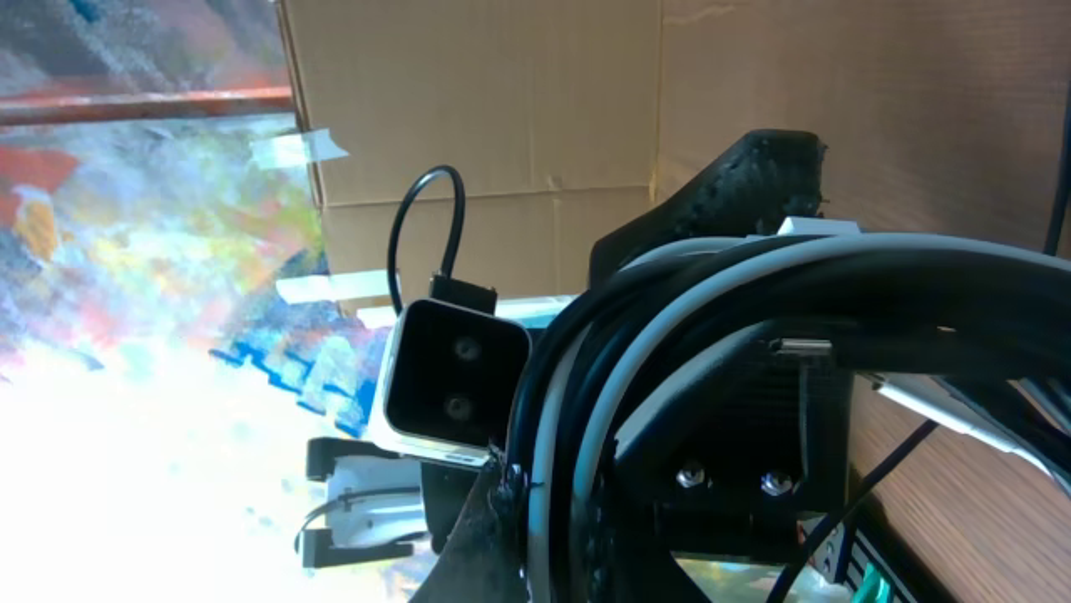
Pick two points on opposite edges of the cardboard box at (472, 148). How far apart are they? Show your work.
True size ≈ 53.1 cm
Edge pixels: (343, 148), (655, 148)
Size in pixels = 655 - 343 = 312 px
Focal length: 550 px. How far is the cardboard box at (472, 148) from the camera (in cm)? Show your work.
Depth = focal length × true size / size in pixels = 550 × 53.1 / 312 = 93.6 cm
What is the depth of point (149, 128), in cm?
88.8
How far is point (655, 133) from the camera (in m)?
0.930
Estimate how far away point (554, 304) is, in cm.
104.4
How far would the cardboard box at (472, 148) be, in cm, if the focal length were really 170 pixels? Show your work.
Depth = focal length × true size / size in pixels = 170 × 53.1 / 312 = 28.9 cm
